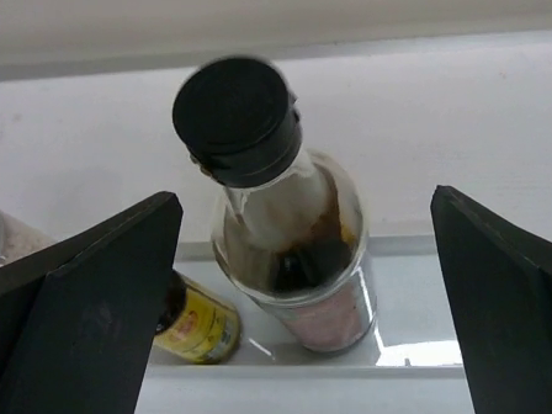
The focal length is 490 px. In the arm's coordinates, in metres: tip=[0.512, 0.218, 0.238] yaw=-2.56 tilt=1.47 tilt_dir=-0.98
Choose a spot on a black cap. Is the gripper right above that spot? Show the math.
Black cap: at (235, 117)
Spot straight below the gripper: (305, 200)
Error right in the picture: about -0.011 m
Error up in the picture: about 0.005 m
Picture right, in the arm's axes = (cos(yaw), sin(yaw)) = (cos(-2.56), sin(-2.56)) = (-0.836, -0.549)
Picture up, in the arm's axes = (-sin(yaw), cos(yaw)) = (0.549, -0.836)
Move = error right * picture right + error up * picture up = -0.011 * (-0.836, -0.549) + 0.005 * (0.549, -0.836) = (0.012, 0.002) m
Target = tip + move = (0.512, 0.218) + (0.012, 0.002) = (0.524, 0.220) m
Length of the move = sqrt(0.012^2 + 0.002^2) = 0.012 m
Lined up (within 0.02 m)? 0.012 < 0.02, so yes
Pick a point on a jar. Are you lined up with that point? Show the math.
Jar: at (290, 226)
Spot straight below the gripper: (305, 200)
Error right in the picture: about -0.010 m
Error up in the picture: about 0.002 m
Picture right, in the arm's axes = (cos(yaw), sin(yaw)) = (cos(-2.56), sin(-2.56)) = (-0.836, -0.549)
Picture up, in the arm's axes = (-sin(yaw), cos(yaw)) = (0.549, -0.836)
Move = error right * picture right + error up * picture up = -0.010 * (-0.836, -0.549) + 0.002 * (0.549, -0.836) = (0.009, 0.004) m
Target = tip + move = (0.512, 0.218) + (0.009, 0.004) = (0.521, 0.222) m
Length of the move = sqrt(0.009^2 + 0.004^2) = 0.010 m
Lined up (within 0.02 m)? 0.010 < 0.02, so yes
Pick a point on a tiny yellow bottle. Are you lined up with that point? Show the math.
Tiny yellow bottle: at (200, 327)
Spot straight below the gripper: (305, 200)
Error right in the picture: about -0.085 m
Error up in the picture: about -0.003 m
Picture right, in the arm's axes = (cos(yaw), sin(yaw)) = (cos(-2.56), sin(-2.56)) = (-0.836, -0.549)
Picture up, in the arm's axes = (-sin(yaw), cos(yaw)) = (0.549, -0.836)
Move = error right * picture right + error up * picture up = -0.085 * (-0.836, -0.549) + (-0.003) * (0.549, -0.836) = (0.069, 0.049) m
Target = tip + move = (0.512, 0.218) + (0.069, 0.049) = (0.581, 0.267) m
Length of the move = sqrt(0.069^2 + 0.049^2) = 0.085 m
Lined up (within 0.02 m)? 0.085 >= 0.02, so no
